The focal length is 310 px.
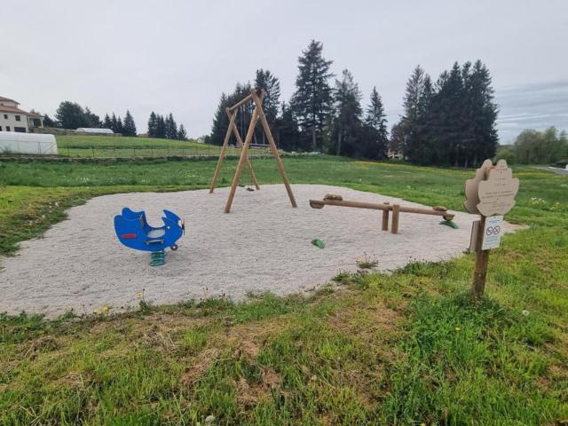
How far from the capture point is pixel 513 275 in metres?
3.47

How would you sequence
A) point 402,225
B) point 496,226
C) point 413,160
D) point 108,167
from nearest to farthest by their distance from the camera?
1. point 496,226
2. point 402,225
3. point 108,167
4. point 413,160

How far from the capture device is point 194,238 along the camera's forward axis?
5.16 meters

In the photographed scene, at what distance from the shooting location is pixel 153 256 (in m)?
4.06

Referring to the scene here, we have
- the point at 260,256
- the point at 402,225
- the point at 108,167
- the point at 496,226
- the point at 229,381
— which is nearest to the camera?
the point at 229,381

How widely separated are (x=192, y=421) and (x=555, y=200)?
1428 cm

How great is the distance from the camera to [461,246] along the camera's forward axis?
481cm

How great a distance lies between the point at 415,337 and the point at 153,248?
320cm

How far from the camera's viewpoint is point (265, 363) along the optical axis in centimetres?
204

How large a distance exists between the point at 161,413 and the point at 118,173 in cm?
1562

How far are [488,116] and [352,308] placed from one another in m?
50.0

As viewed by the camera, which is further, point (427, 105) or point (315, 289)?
point (427, 105)

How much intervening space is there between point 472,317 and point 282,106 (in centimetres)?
5224

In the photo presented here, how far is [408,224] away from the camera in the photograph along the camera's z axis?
6371mm

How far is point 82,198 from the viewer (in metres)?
8.16

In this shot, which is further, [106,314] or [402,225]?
[402,225]

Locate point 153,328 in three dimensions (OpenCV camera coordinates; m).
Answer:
(-1.03, 0.92, 2.46)

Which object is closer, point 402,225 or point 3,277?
point 3,277

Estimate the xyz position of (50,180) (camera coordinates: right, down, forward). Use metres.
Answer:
(-8.18, -1.13, 10.84)

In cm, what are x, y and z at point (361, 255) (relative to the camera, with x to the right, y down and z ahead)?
(111, 60, 441)

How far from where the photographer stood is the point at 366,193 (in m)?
10.3

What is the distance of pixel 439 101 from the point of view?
45062 mm

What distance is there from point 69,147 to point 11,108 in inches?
1325
